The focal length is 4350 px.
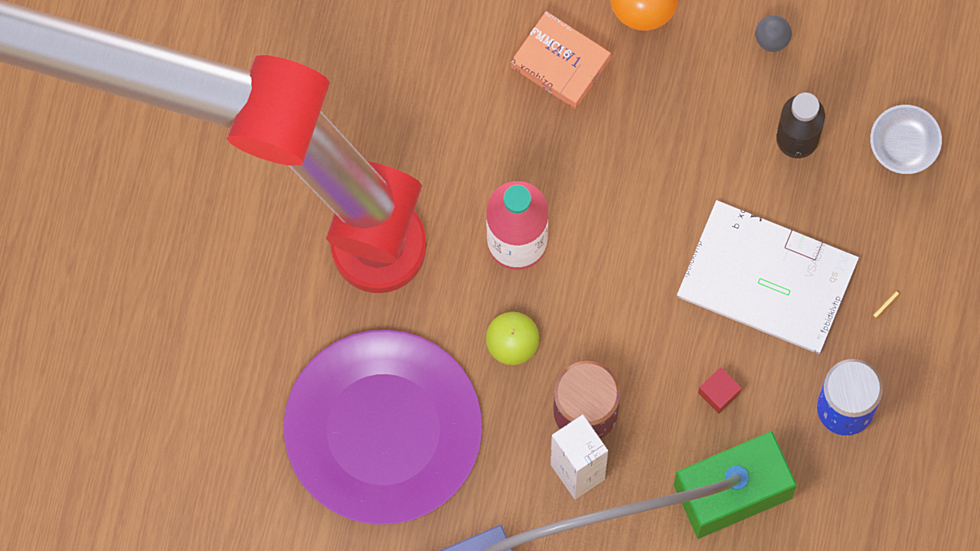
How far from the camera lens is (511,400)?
497.4 centimetres

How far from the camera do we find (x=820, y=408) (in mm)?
4926

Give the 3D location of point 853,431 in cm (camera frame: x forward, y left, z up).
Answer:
(493.8, -41.2, -17.8)

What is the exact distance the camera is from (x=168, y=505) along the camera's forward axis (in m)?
4.949

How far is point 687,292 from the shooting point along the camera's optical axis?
196.41 inches

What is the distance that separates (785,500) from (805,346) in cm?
18.1

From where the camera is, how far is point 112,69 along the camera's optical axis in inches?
178.35

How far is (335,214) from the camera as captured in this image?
4824mm

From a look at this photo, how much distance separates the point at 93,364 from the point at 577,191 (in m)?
0.592

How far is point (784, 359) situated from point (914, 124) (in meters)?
0.317

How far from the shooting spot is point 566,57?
5.034m

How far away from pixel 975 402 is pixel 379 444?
68.2 cm

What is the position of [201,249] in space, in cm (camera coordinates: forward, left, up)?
(501.5, 33.2, 3.0)

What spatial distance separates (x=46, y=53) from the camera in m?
4.546
